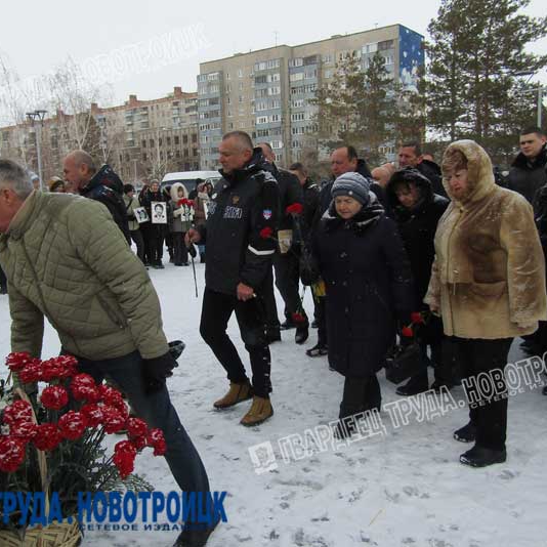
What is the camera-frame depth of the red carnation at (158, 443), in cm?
241.6
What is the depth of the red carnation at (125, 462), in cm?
229.5
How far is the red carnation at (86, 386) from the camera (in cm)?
244.3
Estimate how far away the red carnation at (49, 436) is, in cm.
220.1
